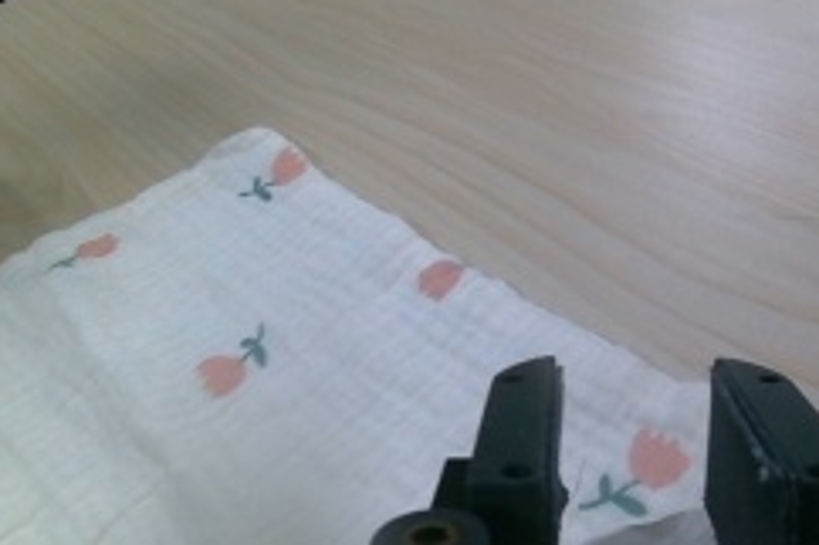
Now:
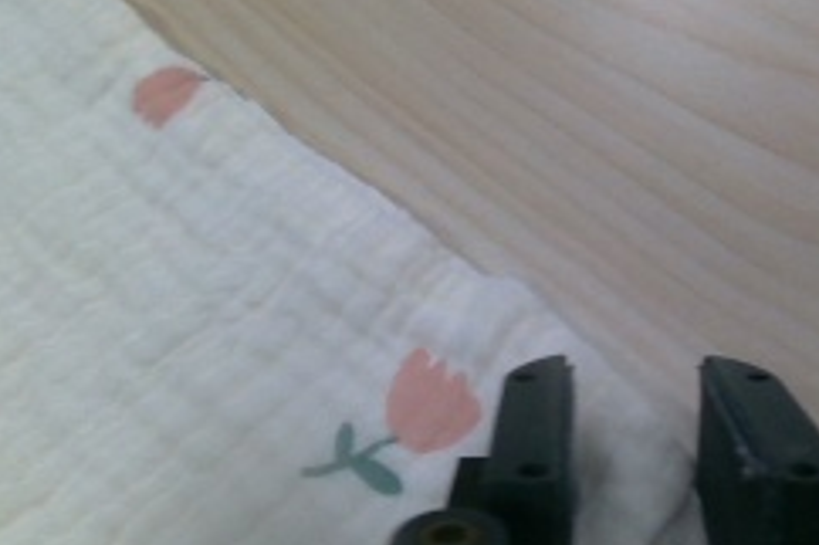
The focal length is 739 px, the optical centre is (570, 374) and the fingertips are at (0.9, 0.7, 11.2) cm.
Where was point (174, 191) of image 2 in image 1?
[455, 340]
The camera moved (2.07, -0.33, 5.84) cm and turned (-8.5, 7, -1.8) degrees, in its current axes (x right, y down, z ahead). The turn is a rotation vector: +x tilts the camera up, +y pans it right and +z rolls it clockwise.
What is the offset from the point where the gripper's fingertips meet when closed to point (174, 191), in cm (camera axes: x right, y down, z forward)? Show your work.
Match in image 1: (455, 340)
Lens distortion: small
With the camera's turn undone = (455, 340) rotated by (8.5, -7, 1.8) degrees = (360, 221)
Parallax in x = 360 - 174 = 186 px
Pixels from centre = 360 - 570 = -210 px
Depth = (focal length * move right - pixels from centre * move ahead) / parallax = (739 * 2.07 - (-210) * 5.84) / 186 = (1529.73 - (-1226.4)) / 186 = 2756.13 / 186 = 14.8 cm
Right of the camera = (x - centre x) * depth / focal length = (174 - 570) * 14.8 / 739 = -7.9 cm
Down from the camera = (y - centre y) * depth / focal length = (191 - 374) * 14.8 / 739 = -3.7 cm
Offset = (right, down, depth) - fingertips = (-7.9, -3.7, 14.8) - (0.9, 0.7, 11.2) = (-8.8, -4.4, 3.6) cm
Is that point where the fingertips would close? no
